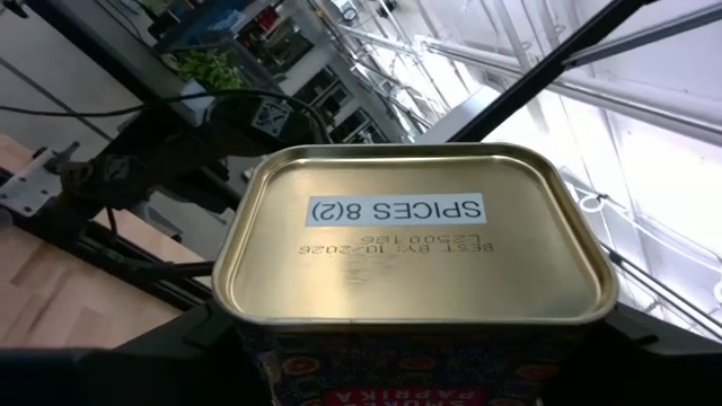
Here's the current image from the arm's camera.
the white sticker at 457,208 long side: 37 mm
